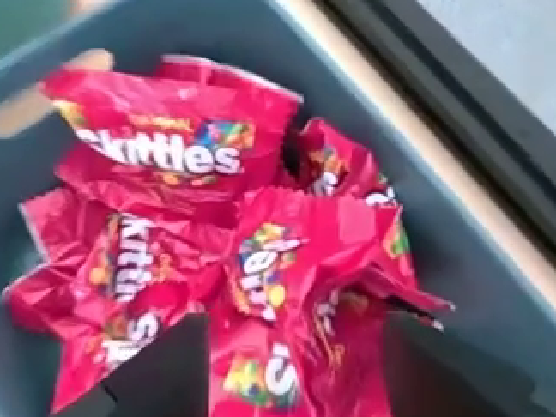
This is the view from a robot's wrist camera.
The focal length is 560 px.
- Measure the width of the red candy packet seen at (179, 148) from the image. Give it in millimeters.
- 65 millimetres
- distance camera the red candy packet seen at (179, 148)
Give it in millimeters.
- 171 millimetres
